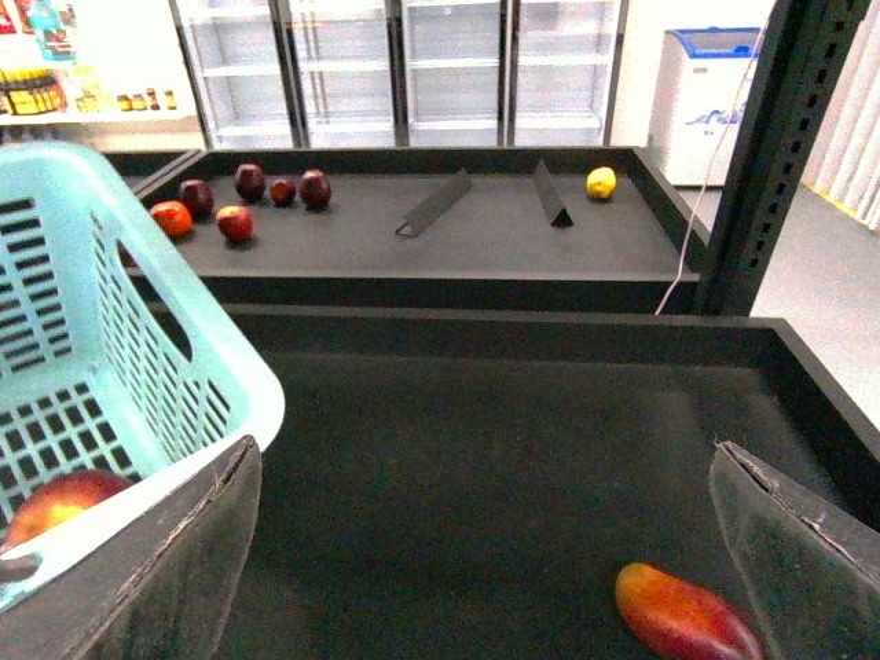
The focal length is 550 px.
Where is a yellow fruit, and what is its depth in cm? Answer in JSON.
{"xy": [601, 183], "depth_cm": 130.0}
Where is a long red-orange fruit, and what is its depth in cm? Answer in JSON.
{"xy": [686, 616], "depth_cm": 43.5}
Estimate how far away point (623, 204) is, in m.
1.298
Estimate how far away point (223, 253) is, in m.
1.119
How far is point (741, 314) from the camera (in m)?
0.809
